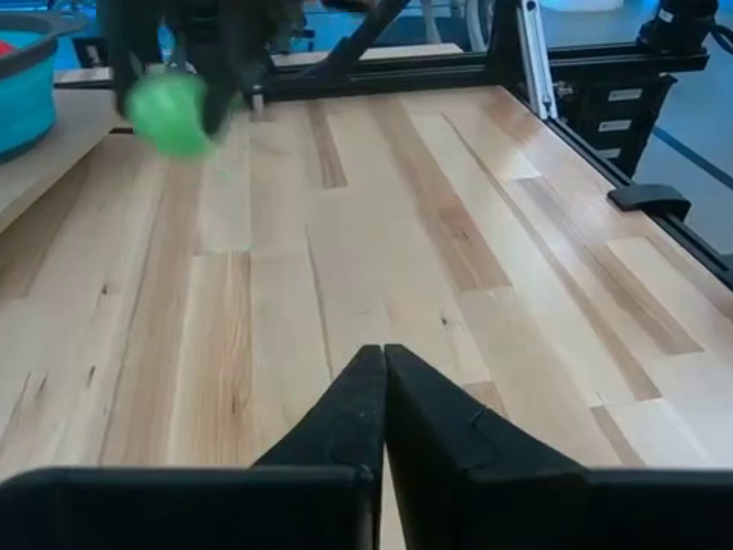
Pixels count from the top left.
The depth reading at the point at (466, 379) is 281mm.
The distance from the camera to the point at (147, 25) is 245mm.
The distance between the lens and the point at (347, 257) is 366mm.
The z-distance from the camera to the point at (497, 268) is 357mm.
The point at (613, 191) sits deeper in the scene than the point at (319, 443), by 367mm.
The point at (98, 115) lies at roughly 457mm from the camera.
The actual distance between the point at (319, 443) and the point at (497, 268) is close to 313mm.
